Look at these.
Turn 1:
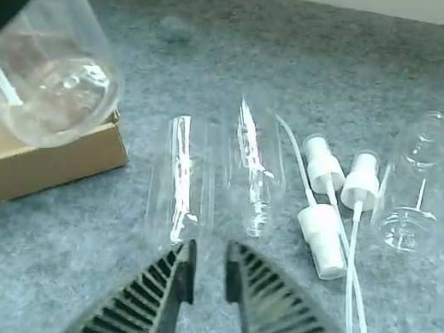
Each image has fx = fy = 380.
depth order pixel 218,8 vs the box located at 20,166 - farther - pixel 218,8
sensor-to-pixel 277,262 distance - 236 mm
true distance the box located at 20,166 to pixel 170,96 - 137 mm
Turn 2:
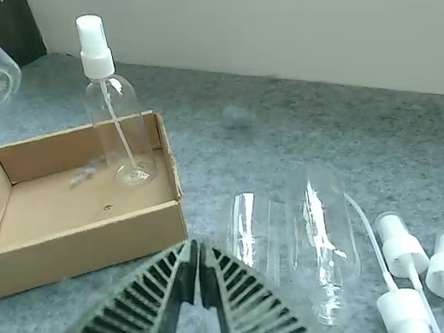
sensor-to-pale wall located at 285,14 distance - 442 mm
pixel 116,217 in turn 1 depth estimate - 262 mm
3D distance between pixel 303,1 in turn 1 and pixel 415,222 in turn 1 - 290 mm
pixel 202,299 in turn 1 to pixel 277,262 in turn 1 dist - 51 mm
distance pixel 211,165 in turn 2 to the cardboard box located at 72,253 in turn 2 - 150 mm
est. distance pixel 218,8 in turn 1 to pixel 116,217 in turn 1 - 281 mm
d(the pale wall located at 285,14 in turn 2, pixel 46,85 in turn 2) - 371 mm
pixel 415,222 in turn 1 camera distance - 250 mm
